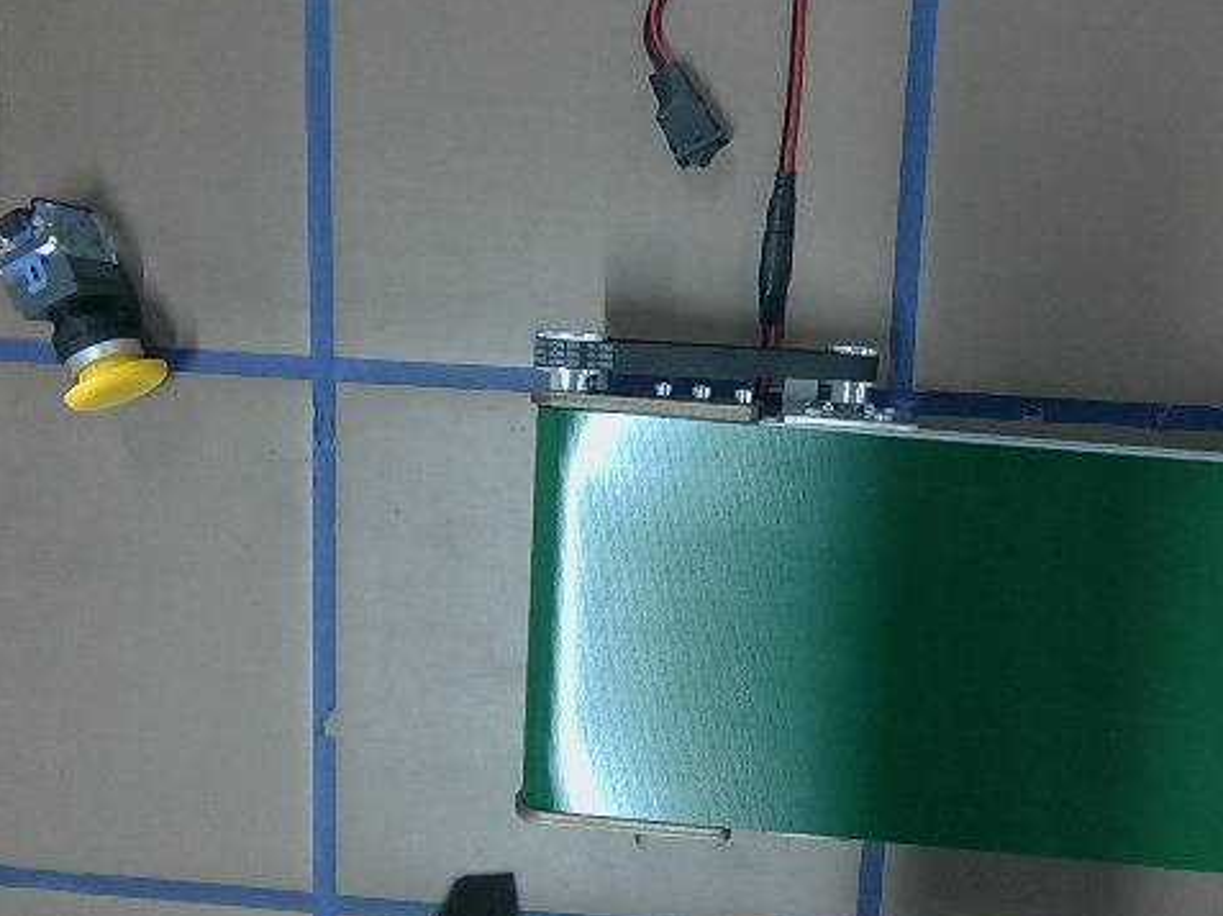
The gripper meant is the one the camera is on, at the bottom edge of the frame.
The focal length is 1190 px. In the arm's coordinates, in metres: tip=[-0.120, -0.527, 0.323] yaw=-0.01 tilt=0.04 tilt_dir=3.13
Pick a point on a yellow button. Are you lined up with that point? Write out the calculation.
Yellow button: at (111, 383)
Spot straight below the gripper: (854, 546)
Offset right in the picture ≈ -0.286 m
Offset up in the picture ≈ 0.062 m
Picture right, in the arm's axes = (cos(yaw), sin(yaw)) = (cos(-0.01), sin(-0.01)) = (1.000, -0.010)
Picture up, in the arm's axes = (-sin(yaw), cos(yaw)) = (0.010, 1.000)
Move = offset right × picture right + offset up × picture up = -0.286 × (1.000, -0.010) + 0.062 × (0.010, 1.000) = (-0.285, 0.065) m
Goal = tip + move = (-0.120, -0.527) + (-0.285, 0.065) = (-0.405, -0.462) m
Length of the move = √((-0.285)² + 0.065²) = 0.292 m
Lined up (within 0.02 m)? 0.292 ≥ 0.02, so no
